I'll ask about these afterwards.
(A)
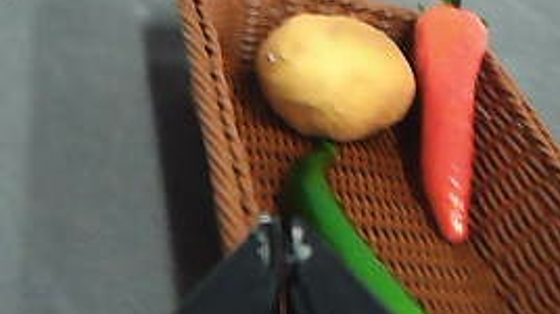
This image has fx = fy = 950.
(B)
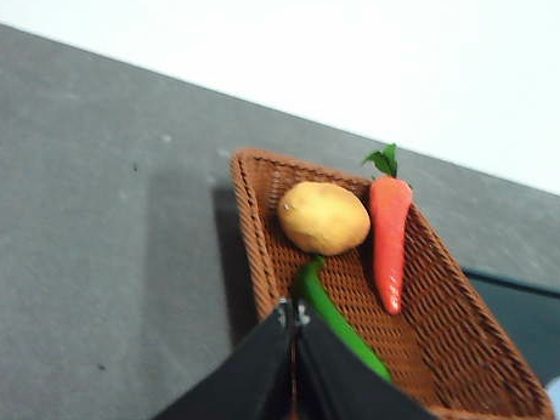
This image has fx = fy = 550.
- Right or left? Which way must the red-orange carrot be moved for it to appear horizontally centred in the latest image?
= left
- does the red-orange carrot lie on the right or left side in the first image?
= right
